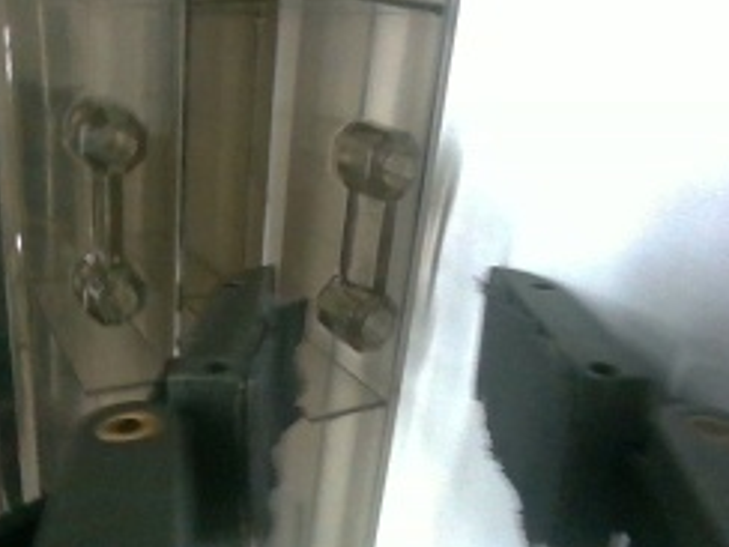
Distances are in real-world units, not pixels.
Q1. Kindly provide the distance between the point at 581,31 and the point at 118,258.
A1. 7.8cm

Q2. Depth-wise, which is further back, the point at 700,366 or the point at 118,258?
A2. the point at 118,258

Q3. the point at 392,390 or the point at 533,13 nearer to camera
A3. the point at 533,13

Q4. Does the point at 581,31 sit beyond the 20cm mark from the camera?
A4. no

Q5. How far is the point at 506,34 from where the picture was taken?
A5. 10.3cm

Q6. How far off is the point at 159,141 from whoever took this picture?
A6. 10.9cm

